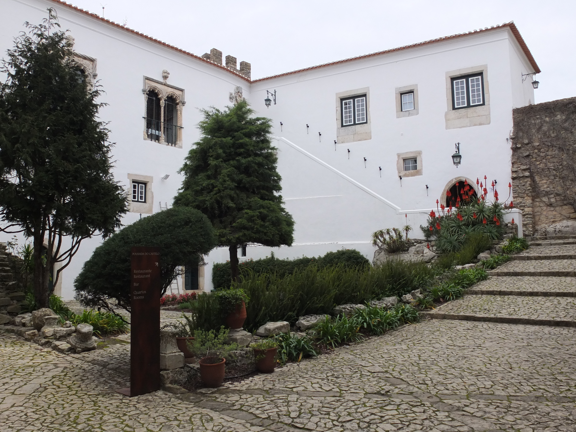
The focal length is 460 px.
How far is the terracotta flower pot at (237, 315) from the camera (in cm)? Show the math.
Endpoints: (244, 303), (227, 325)
Actual size ≈ 33.9 cm
Apparent size = sqrt((244 - 227)^2 + (325 - 303)^2) = 28 px
Distance from the camera = focal length * actual size / apparent size = 460 * 33.9 / 28 = 556.9 cm
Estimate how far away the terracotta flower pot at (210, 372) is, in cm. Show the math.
Endpoints: (212, 356), (212, 387)
Actual size ≈ 31.4 cm
Apparent size = 387 - 356 = 31 px
Distance from the camera = focal length * actual size / apparent size = 460 * 31.4 / 31 = 465.9 cm
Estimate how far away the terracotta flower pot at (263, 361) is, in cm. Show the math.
Endpoints: (265, 349), (265, 373)
Actual size ≈ 27.0 cm
Apparent size = 373 - 349 = 24 px
Distance from the camera = focal length * actual size / apparent size = 460 * 27.0 / 24 = 517.5 cm
